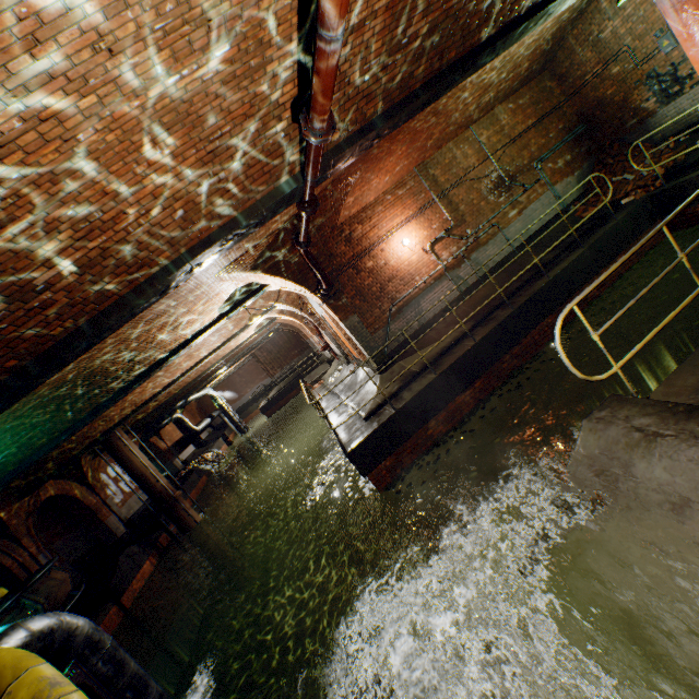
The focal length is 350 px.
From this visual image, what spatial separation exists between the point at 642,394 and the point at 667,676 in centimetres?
917

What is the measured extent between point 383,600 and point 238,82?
492 inches

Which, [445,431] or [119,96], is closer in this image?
[119,96]

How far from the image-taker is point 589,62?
397 inches

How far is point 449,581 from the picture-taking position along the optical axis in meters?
8.49

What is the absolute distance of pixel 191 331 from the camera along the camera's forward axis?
9156 mm

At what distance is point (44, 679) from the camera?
115 inches

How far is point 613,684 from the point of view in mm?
2166

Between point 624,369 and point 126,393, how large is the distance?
12984 millimetres

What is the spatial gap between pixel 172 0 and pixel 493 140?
11032 millimetres

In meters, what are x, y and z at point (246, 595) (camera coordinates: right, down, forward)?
(-4.70, 11.21, 15.91)

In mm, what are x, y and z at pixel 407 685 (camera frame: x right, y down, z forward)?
(1330, 7642, 7953)

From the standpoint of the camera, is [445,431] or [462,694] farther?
[445,431]

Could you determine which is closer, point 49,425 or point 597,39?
point 49,425

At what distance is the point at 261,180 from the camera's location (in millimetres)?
4551

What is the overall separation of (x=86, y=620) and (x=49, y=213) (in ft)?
18.7

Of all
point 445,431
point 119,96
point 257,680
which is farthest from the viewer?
point 257,680

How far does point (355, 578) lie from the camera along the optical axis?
12.3 meters

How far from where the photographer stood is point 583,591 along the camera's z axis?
2498 mm

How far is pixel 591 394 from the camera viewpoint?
880 cm

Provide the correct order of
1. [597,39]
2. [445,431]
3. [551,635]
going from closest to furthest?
[551,635], [445,431], [597,39]

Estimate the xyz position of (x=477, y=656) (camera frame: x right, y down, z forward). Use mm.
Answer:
(2645, 6336, 7203)

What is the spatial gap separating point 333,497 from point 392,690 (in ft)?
54.7
